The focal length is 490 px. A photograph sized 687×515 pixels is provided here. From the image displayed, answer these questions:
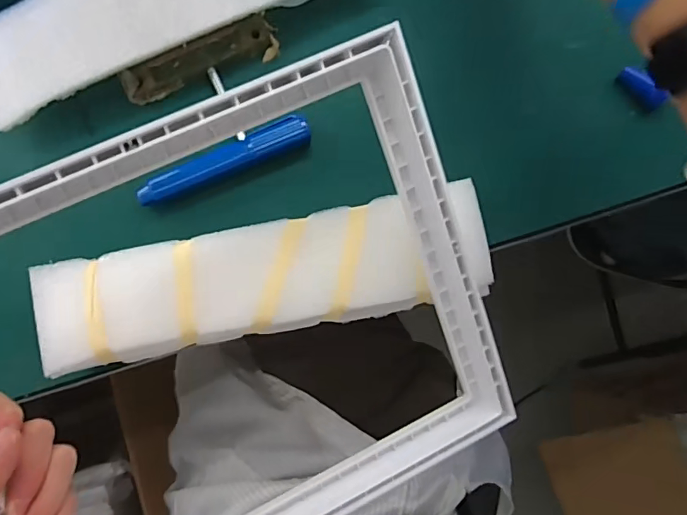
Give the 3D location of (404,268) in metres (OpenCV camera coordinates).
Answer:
(0.041, 0.010, 0.347)

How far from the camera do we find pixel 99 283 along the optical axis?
0.329m

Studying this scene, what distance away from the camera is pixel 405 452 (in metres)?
0.342

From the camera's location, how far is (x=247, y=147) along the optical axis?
0.391 meters

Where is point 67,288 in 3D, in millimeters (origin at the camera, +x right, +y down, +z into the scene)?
(-199, 23, 327)

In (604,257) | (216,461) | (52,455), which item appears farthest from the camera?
(604,257)

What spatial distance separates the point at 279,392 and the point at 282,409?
0.020 meters

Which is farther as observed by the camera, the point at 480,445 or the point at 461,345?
the point at 480,445

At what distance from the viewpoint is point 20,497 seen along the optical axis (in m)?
0.244

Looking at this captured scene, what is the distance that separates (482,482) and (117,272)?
402 millimetres

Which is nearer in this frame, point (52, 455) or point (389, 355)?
point (52, 455)

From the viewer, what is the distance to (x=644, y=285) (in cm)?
94.8

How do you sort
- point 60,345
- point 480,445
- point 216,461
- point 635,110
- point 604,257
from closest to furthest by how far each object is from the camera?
point 60,345 → point 635,110 → point 216,461 → point 480,445 → point 604,257

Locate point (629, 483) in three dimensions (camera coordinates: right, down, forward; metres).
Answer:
(0.450, 0.363, 0.796)

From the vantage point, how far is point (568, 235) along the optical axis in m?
1.055

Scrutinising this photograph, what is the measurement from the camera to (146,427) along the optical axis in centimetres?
72.0

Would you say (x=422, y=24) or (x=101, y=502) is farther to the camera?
(x=101, y=502)

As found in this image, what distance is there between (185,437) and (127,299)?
0.260 meters

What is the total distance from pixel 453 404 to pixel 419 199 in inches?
6.10

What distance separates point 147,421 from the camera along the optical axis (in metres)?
0.721

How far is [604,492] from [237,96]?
2.897ft

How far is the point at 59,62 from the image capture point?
359mm

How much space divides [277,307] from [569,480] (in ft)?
2.575
